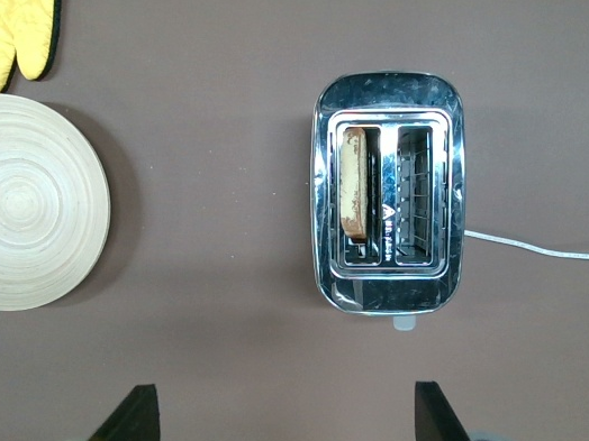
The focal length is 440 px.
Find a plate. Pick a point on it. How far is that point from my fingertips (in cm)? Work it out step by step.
Where the fingertips would meet: pixel (287, 391), depth ≈ 16.4 cm
Plate: pixel (33, 205), depth ≈ 62.3 cm
Forward = object depth - fingertip depth = 62.3 - 16.4 = 45.9 cm
Right of the fingertips ≈ -39.8 cm
Down from the fingertips ≈ -9.9 cm
Straight-line distance = sqrt(forward^2 + right^2 + down^2) = sqrt(45.9^2 + (-39.8)^2 + (-9.9)^2) = 61.6 cm
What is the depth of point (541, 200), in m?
0.60
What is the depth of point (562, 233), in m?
0.61
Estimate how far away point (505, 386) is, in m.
0.63
